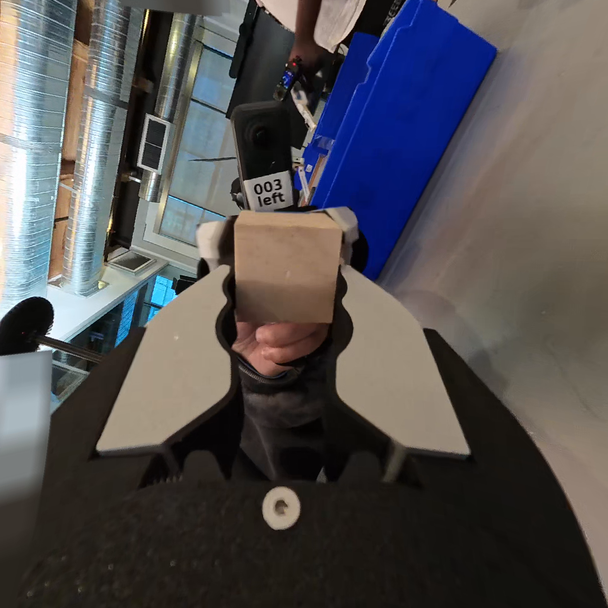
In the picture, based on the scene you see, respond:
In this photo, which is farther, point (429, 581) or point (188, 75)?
point (188, 75)

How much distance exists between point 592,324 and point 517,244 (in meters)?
0.07

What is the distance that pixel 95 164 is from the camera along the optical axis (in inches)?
115.03

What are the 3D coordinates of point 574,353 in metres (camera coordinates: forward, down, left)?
(0.151, 0.022, -0.122)

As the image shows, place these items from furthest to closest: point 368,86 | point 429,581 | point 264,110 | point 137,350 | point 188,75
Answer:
1. point 188,75
2. point 368,86
3. point 264,110
4. point 137,350
5. point 429,581

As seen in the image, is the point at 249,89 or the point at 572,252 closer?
the point at 572,252

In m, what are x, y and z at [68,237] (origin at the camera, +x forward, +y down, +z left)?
(3.233, -0.739, 2.612)

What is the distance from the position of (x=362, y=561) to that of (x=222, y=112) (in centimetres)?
543.4

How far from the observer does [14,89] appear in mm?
2008

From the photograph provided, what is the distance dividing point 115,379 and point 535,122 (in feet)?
0.99

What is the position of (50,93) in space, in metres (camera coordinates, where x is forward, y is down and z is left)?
(2.168, -1.597, 1.933)

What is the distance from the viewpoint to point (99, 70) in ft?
8.46

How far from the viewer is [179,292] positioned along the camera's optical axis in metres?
3.80

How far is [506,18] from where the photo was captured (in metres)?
0.33

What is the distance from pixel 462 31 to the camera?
0.30 m

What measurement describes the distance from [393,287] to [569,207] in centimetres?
18.5

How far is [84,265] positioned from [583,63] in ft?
13.80

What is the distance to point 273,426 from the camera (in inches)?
14.07

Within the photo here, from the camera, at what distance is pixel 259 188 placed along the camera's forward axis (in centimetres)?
25.7

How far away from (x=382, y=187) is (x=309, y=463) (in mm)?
342

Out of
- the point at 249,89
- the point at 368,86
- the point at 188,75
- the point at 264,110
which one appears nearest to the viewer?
the point at 264,110

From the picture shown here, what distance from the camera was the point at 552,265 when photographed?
17.7 cm
